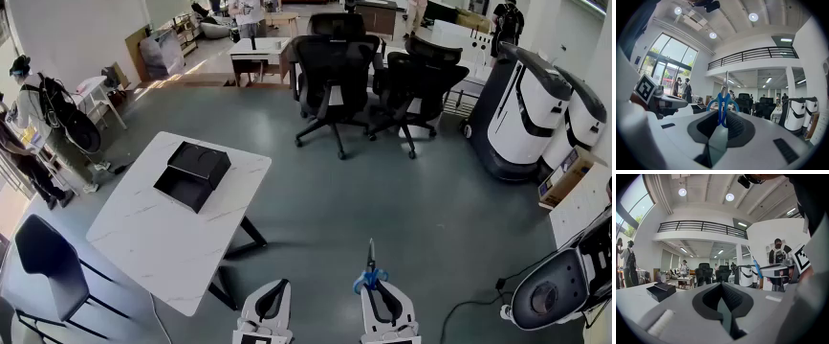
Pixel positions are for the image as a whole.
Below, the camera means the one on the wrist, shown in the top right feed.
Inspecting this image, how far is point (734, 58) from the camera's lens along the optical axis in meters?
2.85

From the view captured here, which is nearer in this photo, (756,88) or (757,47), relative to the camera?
(757,47)

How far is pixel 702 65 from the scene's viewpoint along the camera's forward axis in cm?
386.0

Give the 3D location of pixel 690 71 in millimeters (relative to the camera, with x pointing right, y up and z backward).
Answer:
(-2437, 1012, -3281)

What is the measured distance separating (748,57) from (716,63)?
7.863ft

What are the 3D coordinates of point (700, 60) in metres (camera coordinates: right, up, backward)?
(-1.879, 2.083, -3.677)

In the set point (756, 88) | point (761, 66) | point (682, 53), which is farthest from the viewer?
point (756, 88)

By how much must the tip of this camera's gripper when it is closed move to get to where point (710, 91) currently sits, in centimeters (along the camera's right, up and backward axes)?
(-122.1, -55.9, -459.5)

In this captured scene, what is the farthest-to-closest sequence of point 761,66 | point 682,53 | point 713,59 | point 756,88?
point 756,88
point 713,59
point 682,53
point 761,66

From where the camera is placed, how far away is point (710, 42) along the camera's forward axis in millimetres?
3886

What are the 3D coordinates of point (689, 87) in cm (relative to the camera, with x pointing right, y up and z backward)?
(-150.6, -10.7, -201.7)

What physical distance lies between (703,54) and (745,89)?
5.93 meters

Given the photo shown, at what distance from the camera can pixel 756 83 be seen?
452.2 centimetres

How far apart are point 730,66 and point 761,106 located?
2.36 meters

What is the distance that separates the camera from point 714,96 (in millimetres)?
5211

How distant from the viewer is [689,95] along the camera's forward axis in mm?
1936

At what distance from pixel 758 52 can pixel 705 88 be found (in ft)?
14.69

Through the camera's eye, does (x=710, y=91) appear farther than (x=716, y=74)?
Yes

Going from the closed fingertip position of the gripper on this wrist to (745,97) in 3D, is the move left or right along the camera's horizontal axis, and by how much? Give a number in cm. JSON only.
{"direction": "right", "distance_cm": 58.6}

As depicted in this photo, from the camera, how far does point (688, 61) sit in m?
3.13

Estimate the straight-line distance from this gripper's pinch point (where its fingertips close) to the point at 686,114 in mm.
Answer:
741

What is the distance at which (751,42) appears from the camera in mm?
2235

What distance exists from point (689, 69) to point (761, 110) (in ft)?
14.56

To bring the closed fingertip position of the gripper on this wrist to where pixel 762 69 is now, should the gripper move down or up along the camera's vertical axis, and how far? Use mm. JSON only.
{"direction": "up", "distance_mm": 790}

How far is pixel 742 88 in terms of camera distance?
6129 mm

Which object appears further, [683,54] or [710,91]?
[710,91]

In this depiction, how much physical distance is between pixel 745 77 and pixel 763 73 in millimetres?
1388
